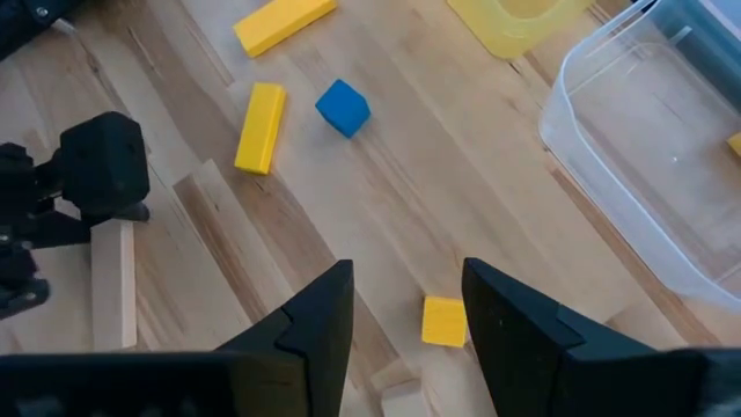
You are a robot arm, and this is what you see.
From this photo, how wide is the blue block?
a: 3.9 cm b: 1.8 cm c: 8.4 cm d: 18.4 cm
a: 3.9 cm

